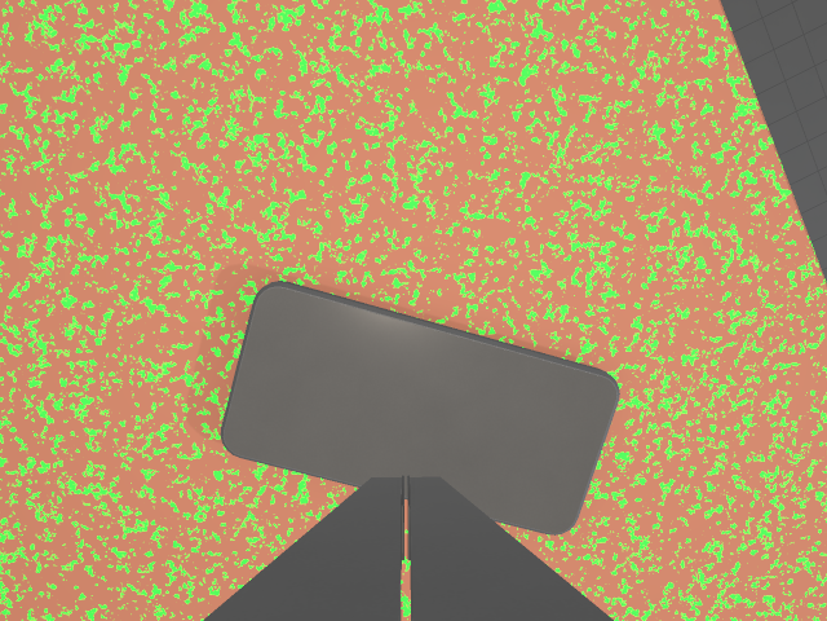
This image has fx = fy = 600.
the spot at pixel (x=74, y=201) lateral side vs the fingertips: left
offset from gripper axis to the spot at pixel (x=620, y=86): 8.6 cm to the right and 12.2 cm up
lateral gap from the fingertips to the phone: 0.4 cm to the right
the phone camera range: 24.6 cm
